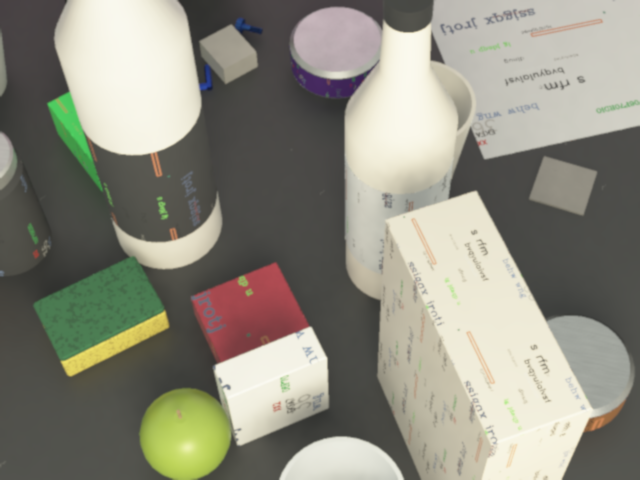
Camera-to-box near x=471, y=352 range?
62.1 centimetres.
Depth order question: does the bottle near x=395, y=139 come after the can near x=334, y=51 going away from the camera? (yes/no)
No.
How far from the can near x=334, y=51 is the spot at x=348, y=61?
1.7 centimetres.
What depth does the camera see the tile near x=563, y=185 at?
94.4 centimetres.
Along the viewing direction, how far away is the spot at x=482, y=78?
101.1 centimetres.
Where along the depth axis is the spot at x=615, y=128, counting from the camera?
97.7 centimetres.
